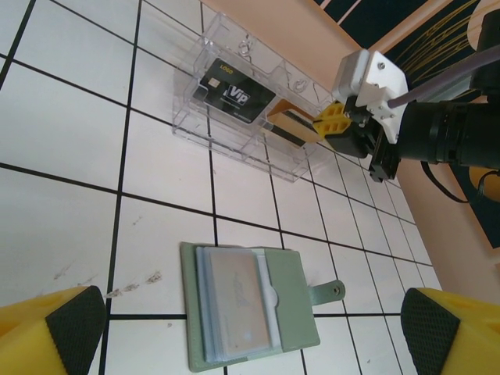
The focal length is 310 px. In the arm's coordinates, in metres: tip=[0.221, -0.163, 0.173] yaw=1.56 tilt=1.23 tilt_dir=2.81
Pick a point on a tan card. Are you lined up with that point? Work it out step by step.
Tan card: at (238, 300)
Where the gripper would land if it went straight down: (78, 361)
Gap right in the picture ~ 0.118 m
Gap up in the picture ~ 0.059 m
Picture right, in the arm's axes = (cos(yaw), sin(yaw)) = (cos(1.56), sin(1.56)) = (0.011, 1.000)
Picture up, in the arm's axes = (-sin(yaw), cos(yaw)) = (-1.000, 0.011)
Move = gap right * picture right + gap up * picture up = 0.118 * (0.011, 1.000) + 0.059 * (-1.000, 0.011) = (-0.058, 0.119) m
Target = tip + move = (0.221, -0.163) + (-0.058, 0.119) = (0.163, -0.044) m
Distance to move = sqrt((-0.058)**2 + 0.119**2) = 0.132 m
Lined up (within 0.02 m)? 0.132 >= 0.02, so no
